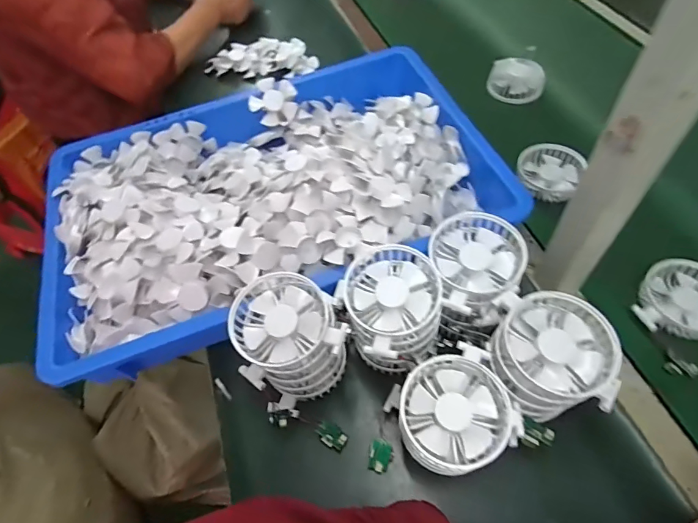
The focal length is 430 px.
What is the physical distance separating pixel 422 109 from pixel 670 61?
374 millimetres

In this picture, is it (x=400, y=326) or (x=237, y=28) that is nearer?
(x=400, y=326)

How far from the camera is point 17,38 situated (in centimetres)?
72.8

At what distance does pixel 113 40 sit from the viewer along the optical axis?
701mm

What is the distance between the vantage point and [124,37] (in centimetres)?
70.6

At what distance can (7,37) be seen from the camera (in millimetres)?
729

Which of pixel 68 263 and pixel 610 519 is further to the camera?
pixel 68 263

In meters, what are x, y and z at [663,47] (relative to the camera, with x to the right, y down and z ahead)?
(0.203, -0.138, 0.276)

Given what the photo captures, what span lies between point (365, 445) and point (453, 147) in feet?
1.289

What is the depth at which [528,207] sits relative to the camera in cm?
49.4

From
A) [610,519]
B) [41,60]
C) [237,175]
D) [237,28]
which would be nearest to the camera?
[610,519]

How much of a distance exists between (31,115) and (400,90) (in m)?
0.725

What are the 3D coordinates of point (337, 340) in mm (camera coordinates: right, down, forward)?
(-10, 71, 380)

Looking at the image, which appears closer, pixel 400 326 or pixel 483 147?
pixel 400 326

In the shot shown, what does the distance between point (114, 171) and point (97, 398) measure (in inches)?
25.23

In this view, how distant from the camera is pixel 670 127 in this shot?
312 millimetres

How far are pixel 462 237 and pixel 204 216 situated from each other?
0.309m

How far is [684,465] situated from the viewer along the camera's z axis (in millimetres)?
397

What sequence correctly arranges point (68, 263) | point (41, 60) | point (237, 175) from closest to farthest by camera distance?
point (68, 263) → point (237, 175) → point (41, 60)

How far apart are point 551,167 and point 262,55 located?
56.7cm

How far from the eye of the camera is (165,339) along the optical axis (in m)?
0.458

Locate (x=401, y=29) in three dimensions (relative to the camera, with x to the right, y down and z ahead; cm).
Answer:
(12.7, -56.2, 103.3)

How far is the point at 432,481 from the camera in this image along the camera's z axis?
0.436 meters
